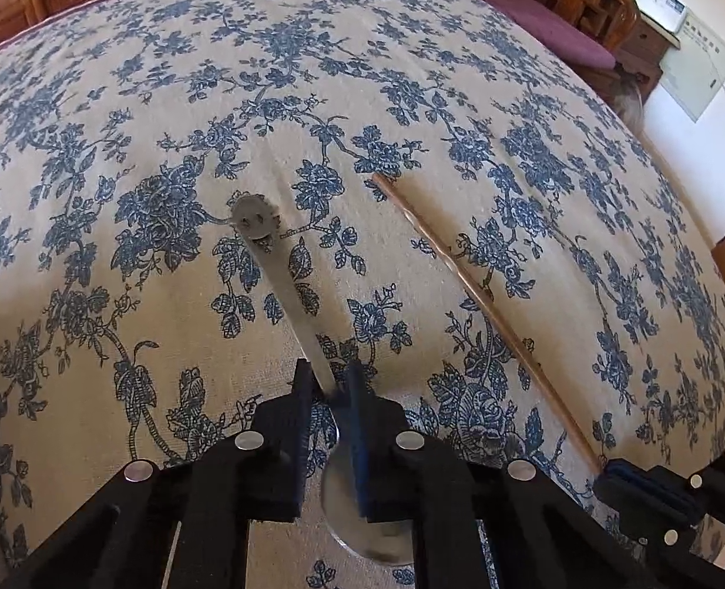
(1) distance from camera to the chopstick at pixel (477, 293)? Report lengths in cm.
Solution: about 15.6cm
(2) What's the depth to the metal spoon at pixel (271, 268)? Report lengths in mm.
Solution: about 145mm
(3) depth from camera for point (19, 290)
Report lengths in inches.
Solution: about 4.6in
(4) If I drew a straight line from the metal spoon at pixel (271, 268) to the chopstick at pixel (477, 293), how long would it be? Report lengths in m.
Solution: about 0.090m
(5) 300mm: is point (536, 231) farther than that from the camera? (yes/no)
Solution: no
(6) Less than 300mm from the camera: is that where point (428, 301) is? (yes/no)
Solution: yes
